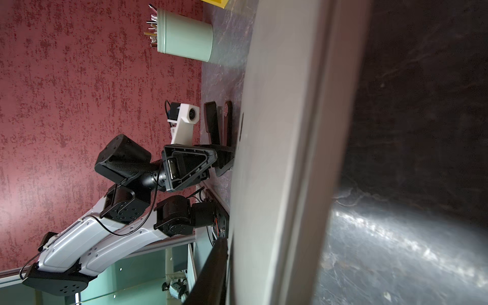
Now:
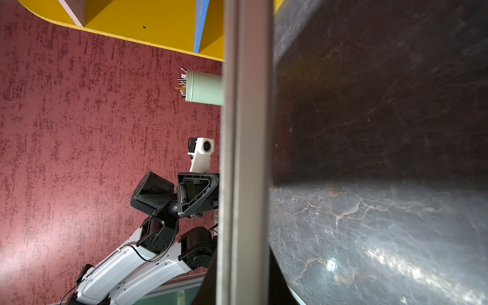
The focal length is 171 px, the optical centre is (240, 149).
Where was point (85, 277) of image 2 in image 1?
[45, 246]
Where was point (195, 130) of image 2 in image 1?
[172, 89]
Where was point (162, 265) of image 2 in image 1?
[136, 233]
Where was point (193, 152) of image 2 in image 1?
moved
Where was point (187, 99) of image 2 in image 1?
[159, 49]
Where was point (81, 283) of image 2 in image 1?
[42, 253]
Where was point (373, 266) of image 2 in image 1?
[358, 257]
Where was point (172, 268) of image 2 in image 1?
[147, 236]
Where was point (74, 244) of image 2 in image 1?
[40, 210]
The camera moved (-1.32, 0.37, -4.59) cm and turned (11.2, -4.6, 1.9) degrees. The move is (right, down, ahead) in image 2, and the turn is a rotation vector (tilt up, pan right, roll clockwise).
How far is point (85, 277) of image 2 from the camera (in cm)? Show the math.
Match in image 1: (45, 246)
Lens distortion: small, but non-square pixels can throw off triangulation
Depth by eye ≈ 38.7 cm
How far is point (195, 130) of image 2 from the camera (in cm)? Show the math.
Match in image 1: (172, 89)
Lens distortion: small
Without the rotation = (172, 89) rotated by (-11.2, 4.6, -1.9) degrees = (189, 128)
Shift in x = 189 - 195 = -6 px, too small to triangulate
Depth by eye ≈ 80.2 cm
